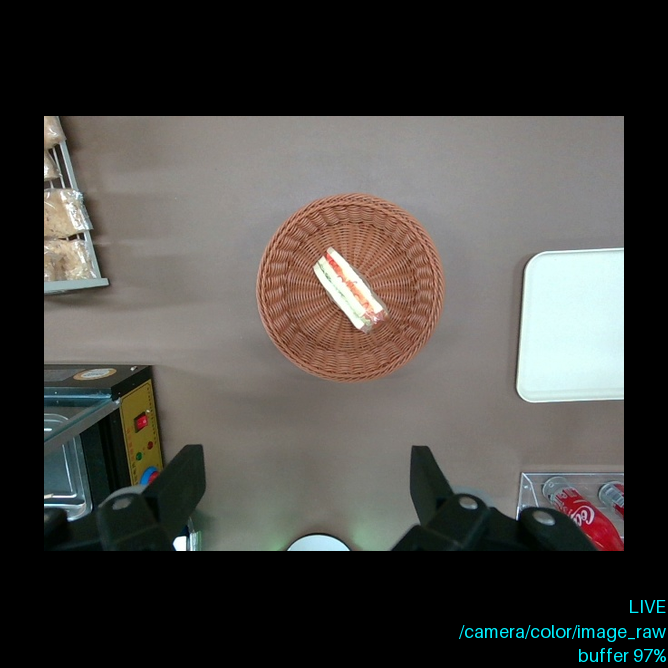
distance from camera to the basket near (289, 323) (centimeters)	60.0
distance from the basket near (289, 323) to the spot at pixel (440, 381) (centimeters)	29.1
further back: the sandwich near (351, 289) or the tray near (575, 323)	tray
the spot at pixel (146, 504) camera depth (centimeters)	10.6
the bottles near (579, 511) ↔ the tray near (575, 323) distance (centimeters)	32.0
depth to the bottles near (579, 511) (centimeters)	59.7
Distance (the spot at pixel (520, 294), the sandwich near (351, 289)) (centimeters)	30.8
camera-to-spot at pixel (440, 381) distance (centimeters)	63.8
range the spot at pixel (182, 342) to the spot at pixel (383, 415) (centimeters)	39.3
